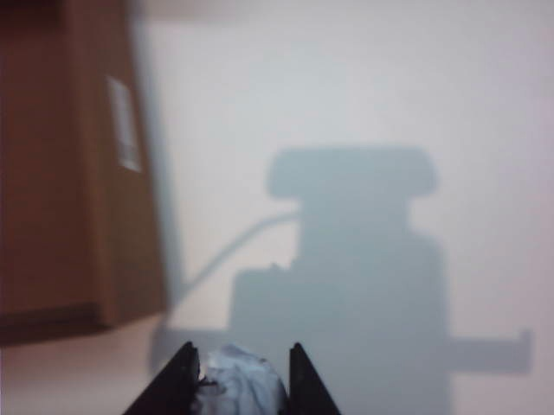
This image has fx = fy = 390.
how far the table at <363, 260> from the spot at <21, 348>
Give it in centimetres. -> My estimate is 18.9 centimetres.
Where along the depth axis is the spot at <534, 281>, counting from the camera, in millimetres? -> It's roughly 196 millimetres from the lens.
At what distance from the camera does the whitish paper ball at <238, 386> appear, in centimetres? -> Close to 8.9 centimetres.
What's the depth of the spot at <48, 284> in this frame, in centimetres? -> It's roughly 21.2 centimetres from the lens.
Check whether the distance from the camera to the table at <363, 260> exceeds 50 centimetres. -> No
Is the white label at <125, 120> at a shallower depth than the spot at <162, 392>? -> No
